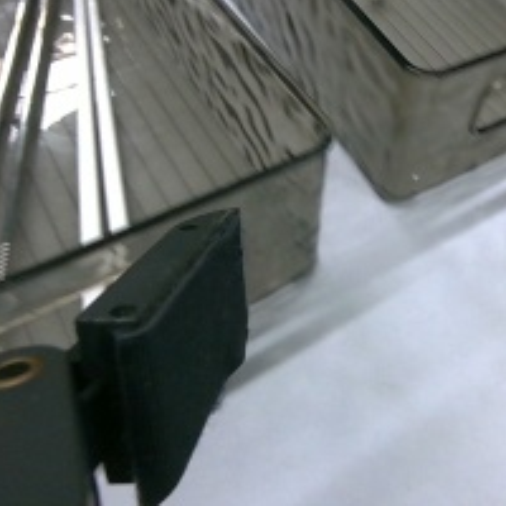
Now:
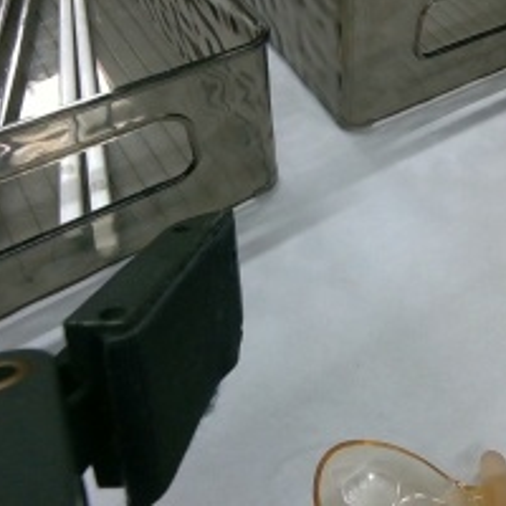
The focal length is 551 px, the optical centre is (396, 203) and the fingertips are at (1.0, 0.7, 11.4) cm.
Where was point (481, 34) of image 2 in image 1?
out of view
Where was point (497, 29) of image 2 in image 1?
out of view
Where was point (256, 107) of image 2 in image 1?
[309, 205]
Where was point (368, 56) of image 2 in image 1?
[423, 137]
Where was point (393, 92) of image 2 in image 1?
[440, 165]
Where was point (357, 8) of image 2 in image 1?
[421, 95]
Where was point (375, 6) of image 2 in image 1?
[440, 91]
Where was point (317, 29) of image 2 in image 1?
[366, 99]
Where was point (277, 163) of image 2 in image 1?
[318, 245]
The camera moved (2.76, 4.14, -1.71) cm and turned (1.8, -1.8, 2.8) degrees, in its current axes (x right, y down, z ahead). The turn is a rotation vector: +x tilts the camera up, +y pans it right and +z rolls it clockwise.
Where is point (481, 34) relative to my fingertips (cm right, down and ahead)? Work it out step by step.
In image 1: out of view, so can't triangulate
Estimated depth ≈ 26.4 cm
Right of the camera = (x - centre x) × depth / focal length = (481 - 396) × 26.4 / 551 = 4.1 cm
Down from the camera = (y - centre y) × depth / focal length = (34 - 203) × 26.4 / 551 = -8.1 cm
Offset = (right, down, depth) - fingertips = (4.1, -8.1, 26.4) - (1.0, 0.7, 11.4) = (3.1, -8.8, 15.0) cm
If I closed now, would that point be between the fingertips? no
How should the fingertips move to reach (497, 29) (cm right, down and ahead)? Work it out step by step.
In image 1: out of view, so can't triangulate
Estimated depth ≈ 26.7 cm
Right of the camera = (x - centre x) × depth / focal length = (497 - 396) × 26.7 / 551 = 4.9 cm
Down from the camera = (y - centre y) × depth / focal length = (29 - 203) × 26.7 / 551 = -8.4 cm
Offset = (right, down, depth) - fingertips = (4.9, -8.4, 26.7) - (1.0, 0.7, 11.4) = (3.9, -9.1, 15.3) cm
If I closed now, would that point be between the fingertips? no
